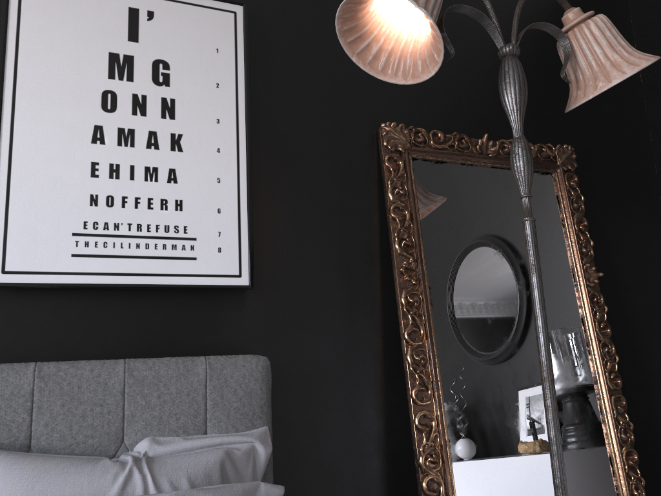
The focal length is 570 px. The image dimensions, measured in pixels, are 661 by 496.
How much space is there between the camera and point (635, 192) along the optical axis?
2.79 m

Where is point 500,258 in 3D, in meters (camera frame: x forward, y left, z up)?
(2.32, -0.69, 0.00)

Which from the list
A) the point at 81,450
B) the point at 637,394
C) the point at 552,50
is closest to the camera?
the point at 81,450

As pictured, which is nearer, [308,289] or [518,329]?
[308,289]

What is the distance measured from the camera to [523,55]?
2689mm

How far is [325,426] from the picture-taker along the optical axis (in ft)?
6.49

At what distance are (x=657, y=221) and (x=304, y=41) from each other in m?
1.92

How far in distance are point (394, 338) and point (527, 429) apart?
23.6 inches

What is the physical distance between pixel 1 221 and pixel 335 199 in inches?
43.6

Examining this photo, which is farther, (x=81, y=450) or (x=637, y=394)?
(x=637, y=394)

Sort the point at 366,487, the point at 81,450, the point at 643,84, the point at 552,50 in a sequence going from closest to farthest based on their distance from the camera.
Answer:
the point at 81,450
the point at 366,487
the point at 552,50
the point at 643,84

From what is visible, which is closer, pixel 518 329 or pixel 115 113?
pixel 115 113

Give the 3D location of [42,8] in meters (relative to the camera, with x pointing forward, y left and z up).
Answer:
(1.85, 0.93, 0.81)

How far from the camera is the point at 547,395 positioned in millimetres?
1532

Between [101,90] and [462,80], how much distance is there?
1.50 m

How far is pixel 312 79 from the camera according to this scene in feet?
7.33

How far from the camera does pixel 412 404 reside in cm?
198

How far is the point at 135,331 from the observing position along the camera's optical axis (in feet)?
5.94

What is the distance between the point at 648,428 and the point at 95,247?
239 centimetres

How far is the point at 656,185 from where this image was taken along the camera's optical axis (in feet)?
9.38

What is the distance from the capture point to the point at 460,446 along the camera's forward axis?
79.2 inches

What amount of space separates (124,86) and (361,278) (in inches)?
41.6

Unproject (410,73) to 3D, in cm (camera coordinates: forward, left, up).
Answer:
(167, -23, 54)
